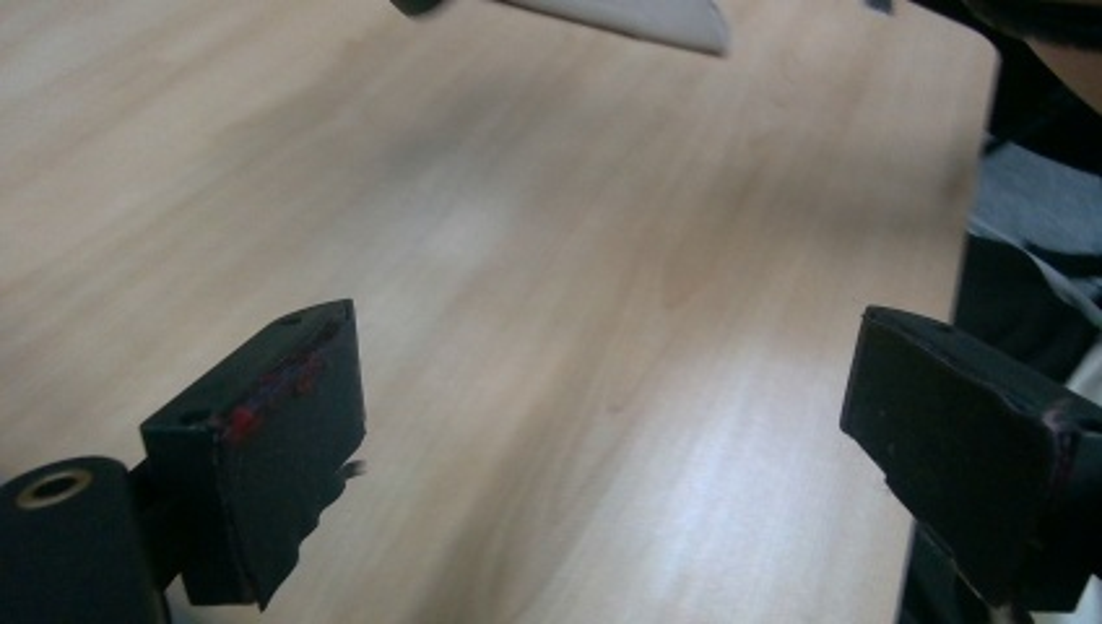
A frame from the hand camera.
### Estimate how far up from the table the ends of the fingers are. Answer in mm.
110

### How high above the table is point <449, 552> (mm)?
0

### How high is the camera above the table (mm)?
210

